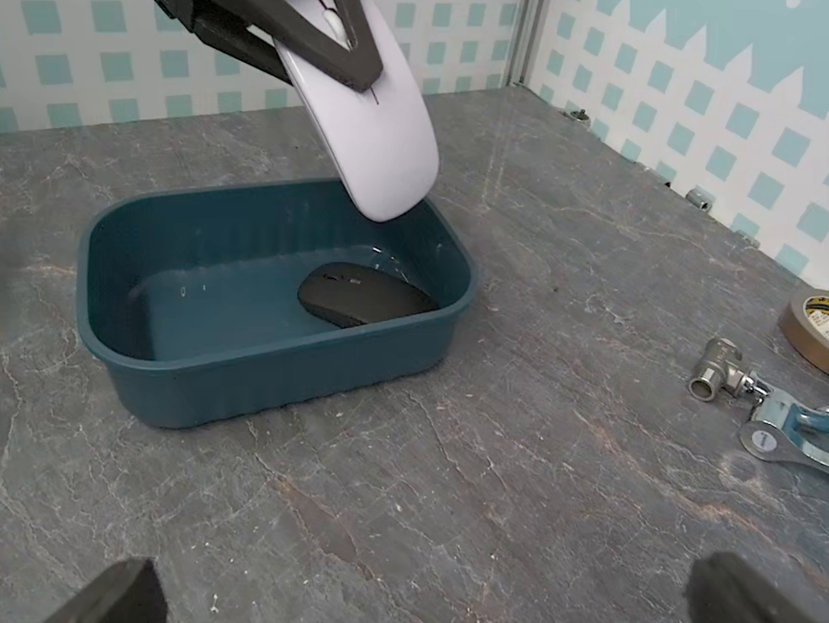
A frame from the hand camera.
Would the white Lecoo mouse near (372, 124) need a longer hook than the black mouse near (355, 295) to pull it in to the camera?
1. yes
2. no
2
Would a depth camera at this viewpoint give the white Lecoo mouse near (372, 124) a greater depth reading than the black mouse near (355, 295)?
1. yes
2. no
2
